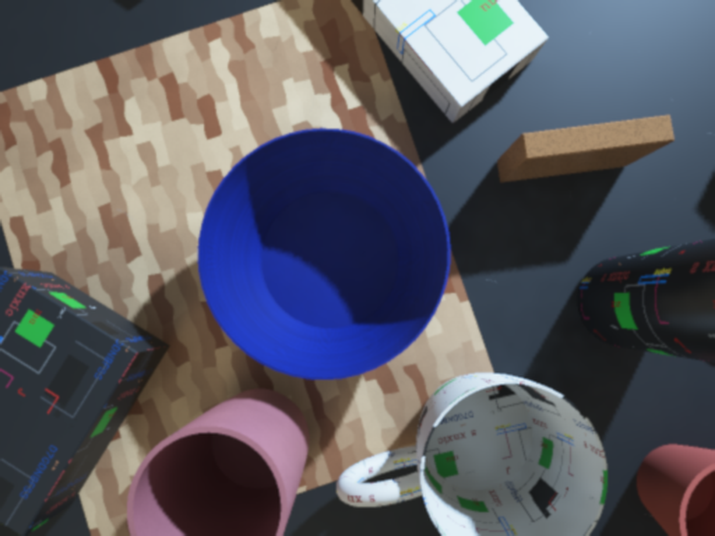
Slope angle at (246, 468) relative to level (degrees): 0
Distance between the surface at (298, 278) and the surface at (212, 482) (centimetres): 12.1
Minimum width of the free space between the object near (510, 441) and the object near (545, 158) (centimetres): 10.9
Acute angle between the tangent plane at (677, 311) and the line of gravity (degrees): 0
